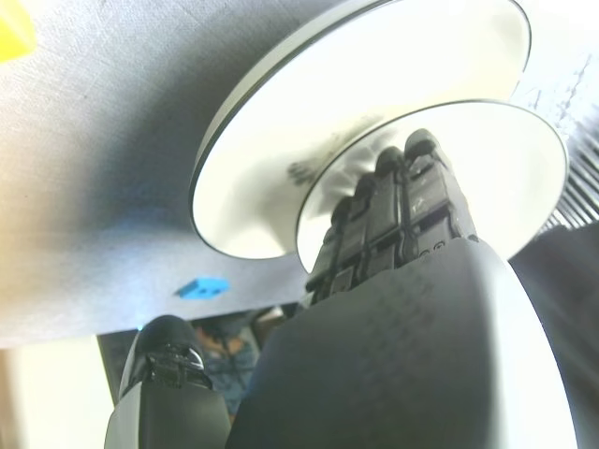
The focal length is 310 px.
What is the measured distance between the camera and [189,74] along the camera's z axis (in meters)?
0.107

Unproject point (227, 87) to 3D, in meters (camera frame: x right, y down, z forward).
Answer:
(-0.035, -0.058, 0.118)

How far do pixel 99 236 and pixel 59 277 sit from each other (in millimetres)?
43

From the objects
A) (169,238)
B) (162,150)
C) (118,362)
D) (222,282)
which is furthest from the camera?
(118,362)

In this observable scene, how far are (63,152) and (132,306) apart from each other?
0.178m

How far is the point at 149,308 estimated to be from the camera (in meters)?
0.272

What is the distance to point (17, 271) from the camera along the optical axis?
15.2cm

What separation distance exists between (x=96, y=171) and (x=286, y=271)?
0.847 ft

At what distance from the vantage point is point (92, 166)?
0.394 feet

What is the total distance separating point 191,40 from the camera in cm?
9.7

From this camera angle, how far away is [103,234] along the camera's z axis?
0.158 m

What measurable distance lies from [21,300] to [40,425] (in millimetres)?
371

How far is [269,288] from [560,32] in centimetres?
36.2

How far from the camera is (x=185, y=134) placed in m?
0.128

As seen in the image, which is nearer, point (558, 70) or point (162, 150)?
point (162, 150)

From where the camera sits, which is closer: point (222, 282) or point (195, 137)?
point (195, 137)

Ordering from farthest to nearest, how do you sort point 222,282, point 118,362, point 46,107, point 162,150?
point 118,362 → point 222,282 → point 162,150 → point 46,107

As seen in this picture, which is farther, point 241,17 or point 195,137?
point 195,137

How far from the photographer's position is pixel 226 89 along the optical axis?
118 millimetres

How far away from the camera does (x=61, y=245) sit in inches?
5.94

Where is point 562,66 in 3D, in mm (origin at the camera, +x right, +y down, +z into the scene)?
(183, -131, 228)

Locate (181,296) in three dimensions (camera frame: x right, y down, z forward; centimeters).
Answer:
(-12.4, 5.1, 27.5)

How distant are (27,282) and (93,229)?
0.055 meters
